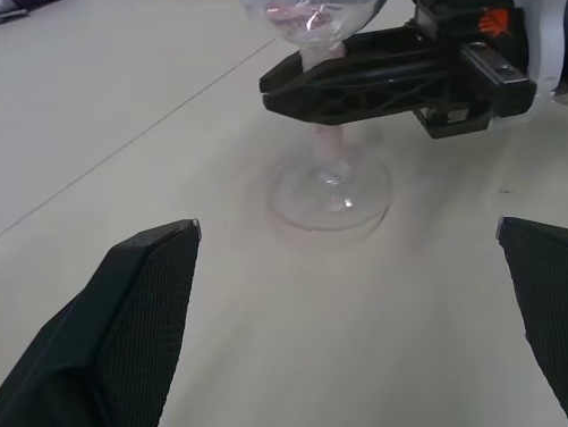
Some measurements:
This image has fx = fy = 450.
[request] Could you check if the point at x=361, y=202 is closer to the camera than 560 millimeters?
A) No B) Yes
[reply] B)
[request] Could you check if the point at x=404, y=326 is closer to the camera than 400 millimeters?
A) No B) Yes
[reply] B)
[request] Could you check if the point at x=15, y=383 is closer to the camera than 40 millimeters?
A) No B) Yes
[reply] A)
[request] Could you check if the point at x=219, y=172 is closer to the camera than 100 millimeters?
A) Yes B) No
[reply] B)
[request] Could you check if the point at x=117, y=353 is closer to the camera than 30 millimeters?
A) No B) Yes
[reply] A)
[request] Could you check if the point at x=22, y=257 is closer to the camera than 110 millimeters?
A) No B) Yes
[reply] A)
